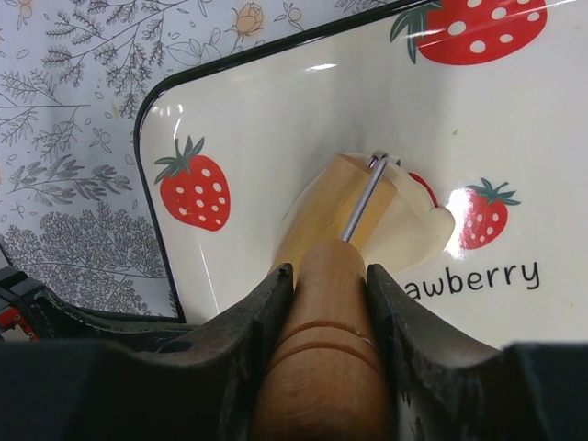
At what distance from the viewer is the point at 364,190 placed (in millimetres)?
214

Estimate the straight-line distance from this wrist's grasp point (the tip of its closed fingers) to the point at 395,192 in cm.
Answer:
9.7

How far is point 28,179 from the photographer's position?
1.045ft

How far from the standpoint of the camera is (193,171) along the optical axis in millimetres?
276

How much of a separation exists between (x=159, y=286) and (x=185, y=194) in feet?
0.24

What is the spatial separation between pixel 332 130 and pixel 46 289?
0.555 feet

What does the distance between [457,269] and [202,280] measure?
6.75 inches

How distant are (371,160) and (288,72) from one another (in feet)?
0.25

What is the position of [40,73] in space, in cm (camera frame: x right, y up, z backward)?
(-18.1, 10.5, -30.2)

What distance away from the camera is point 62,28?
0.953 feet

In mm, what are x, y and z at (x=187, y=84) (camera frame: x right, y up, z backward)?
(-69, 88, -267)

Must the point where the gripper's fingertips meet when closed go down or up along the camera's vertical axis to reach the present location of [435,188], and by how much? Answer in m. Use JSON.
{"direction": "up", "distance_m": 0.039}

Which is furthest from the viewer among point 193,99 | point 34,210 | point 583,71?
point 34,210

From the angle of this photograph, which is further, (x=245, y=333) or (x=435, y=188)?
(x=435, y=188)

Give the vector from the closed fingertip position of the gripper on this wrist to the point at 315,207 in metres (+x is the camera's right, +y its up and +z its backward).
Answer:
(0.000, 0.028, -0.077)

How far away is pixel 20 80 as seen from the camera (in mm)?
307

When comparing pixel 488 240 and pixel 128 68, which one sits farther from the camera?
pixel 128 68

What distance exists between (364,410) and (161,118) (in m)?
0.25

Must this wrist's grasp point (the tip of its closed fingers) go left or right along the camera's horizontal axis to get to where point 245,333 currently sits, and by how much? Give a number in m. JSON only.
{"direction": "left", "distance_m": 0.023}

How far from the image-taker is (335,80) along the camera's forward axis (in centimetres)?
23.7

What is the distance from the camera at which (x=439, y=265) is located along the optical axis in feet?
0.76

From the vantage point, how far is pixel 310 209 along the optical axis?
0.23 meters

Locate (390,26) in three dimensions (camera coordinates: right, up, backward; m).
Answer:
(0.055, 0.111, -0.223)

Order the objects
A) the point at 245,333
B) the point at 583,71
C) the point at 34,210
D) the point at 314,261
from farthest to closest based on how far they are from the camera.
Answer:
the point at 34,210, the point at 583,71, the point at 314,261, the point at 245,333

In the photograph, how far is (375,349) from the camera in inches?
3.93

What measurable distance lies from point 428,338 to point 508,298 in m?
0.18

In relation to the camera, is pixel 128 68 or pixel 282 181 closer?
pixel 282 181
